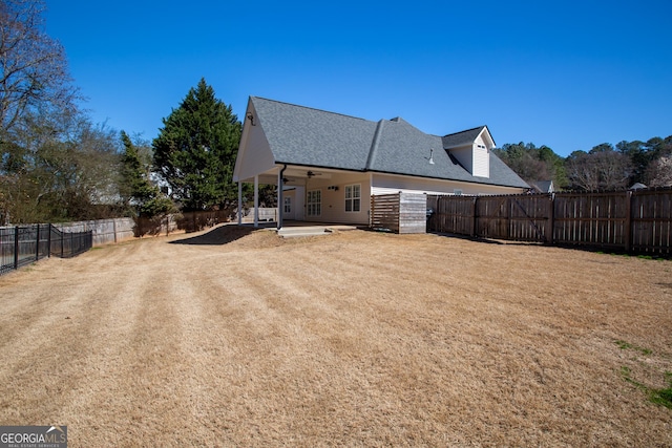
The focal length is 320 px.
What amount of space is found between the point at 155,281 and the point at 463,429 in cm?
720

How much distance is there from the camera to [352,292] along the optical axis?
19.4 ft

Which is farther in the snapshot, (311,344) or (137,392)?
(311,344)

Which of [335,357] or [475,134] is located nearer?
[335,357]

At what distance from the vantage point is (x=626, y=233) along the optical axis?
31.9 feet

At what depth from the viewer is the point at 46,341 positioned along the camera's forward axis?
419cm

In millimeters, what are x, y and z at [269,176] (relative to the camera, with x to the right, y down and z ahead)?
(-3988, -2826, 19359)

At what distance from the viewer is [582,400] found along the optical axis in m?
2.72

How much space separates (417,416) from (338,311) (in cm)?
242

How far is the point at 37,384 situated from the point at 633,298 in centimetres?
796

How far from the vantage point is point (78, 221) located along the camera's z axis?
61.8 feet

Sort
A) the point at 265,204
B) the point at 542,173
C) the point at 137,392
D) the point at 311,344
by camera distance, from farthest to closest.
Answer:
the point at 542,173
the point at 265,204
the point at 311,344
the point at 137,392

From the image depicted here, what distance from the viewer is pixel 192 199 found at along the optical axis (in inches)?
1024

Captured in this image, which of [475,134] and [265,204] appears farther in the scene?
[265,204]

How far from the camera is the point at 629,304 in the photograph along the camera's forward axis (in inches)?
192

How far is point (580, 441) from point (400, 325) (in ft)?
7.21

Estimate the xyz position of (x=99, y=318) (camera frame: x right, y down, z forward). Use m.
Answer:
(-3.66, 1.46, 5.00)

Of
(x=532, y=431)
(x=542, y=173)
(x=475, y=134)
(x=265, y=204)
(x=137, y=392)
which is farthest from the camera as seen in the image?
(x=542, y=173)

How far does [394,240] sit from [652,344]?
31.3 ft

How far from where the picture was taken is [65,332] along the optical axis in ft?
14.7

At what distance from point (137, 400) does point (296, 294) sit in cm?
322

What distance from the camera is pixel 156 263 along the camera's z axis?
11.0 metres

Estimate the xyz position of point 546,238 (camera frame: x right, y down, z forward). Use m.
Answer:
(7.62, 0.53, 11.71)
